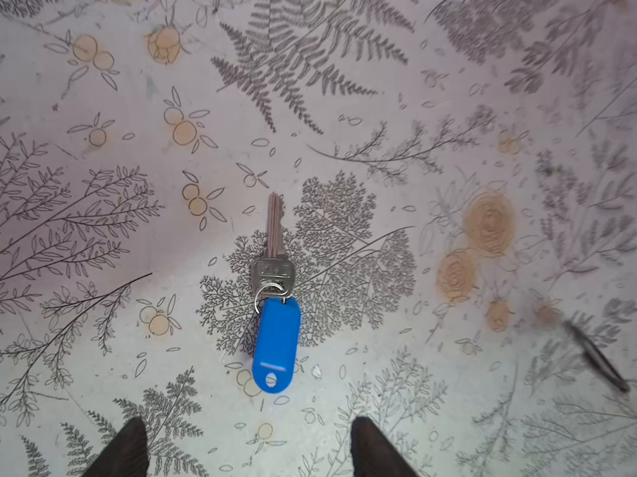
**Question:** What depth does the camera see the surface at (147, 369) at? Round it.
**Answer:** I'd estimate 15 centimetres.

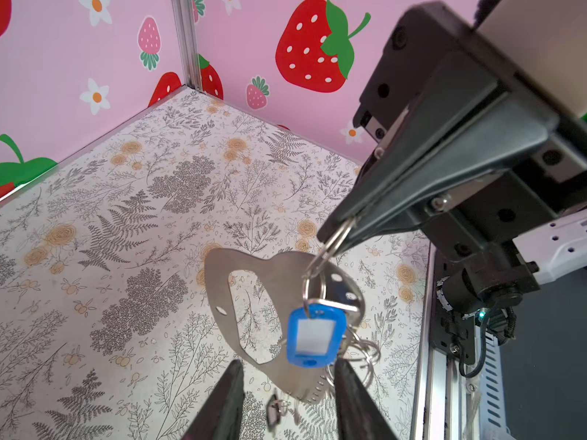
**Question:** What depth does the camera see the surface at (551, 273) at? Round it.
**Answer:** I'd estimate 30 centimetres.

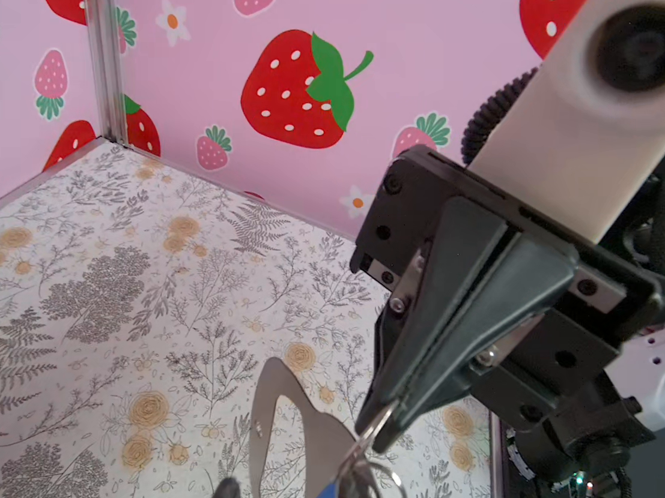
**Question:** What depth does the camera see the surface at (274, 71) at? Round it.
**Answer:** I'd estimate 63 centimetres.

